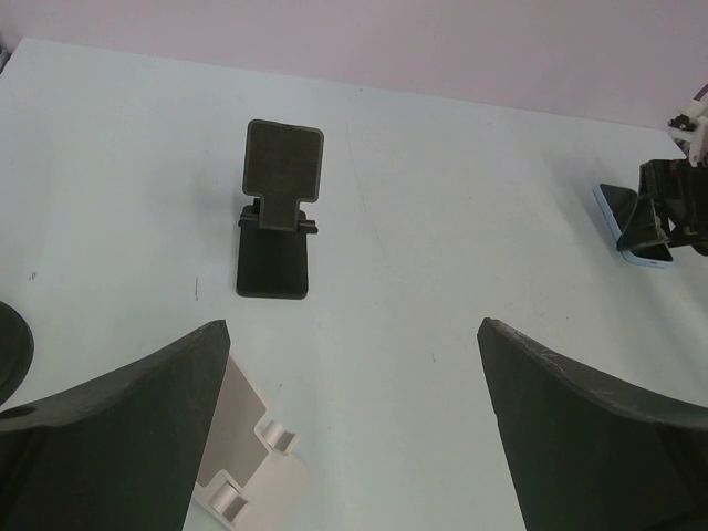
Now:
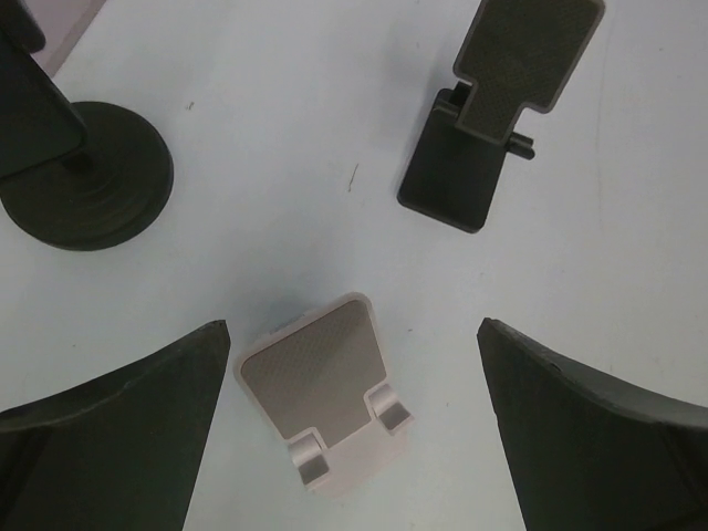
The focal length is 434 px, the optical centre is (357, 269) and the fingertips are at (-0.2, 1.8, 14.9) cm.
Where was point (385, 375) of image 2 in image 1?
[266, 410]
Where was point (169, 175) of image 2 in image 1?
[29, 337]
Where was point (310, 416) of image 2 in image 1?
[218, 464]
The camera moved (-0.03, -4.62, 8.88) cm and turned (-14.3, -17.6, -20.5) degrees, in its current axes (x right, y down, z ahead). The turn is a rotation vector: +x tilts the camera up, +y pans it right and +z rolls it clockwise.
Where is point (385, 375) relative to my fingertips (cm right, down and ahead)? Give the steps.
In image 1: (266, 410)
Lens distortion: small
With the camera's turn undone = (266, 410) rotated by (14.3, 17.6, 20.5) degrees = (378, 282)
Disparity in y = 282 - 375 = -93 px
Pixels from centre = 282 - 269 = 13 px
Depth = (focal length * move down - pixels from centre * move ahead) / disparity = (434 * (-4.62) - 13 * 8.88) / (-93) = (-2005.08 - 115.44) / (-93) = -2120.52 / (-93) = 22.8 cm
Right of the camera = (x - centre x) * depth / focal length = (385 - 357) * 22.8 / 434 = 1.5 cm
Down from the camera = (y - centre y) * depth / focal length = (375 - 269) * 22.8 / 434 = 5.6 cm
Offset = (right, down, depth) - fingertips = (1.5, 5.6, 22.8) - (-0.2, 1.8, 14.9) = (1.7, 3.8, 7.9) cm
Is that point where the fingertips would close? no
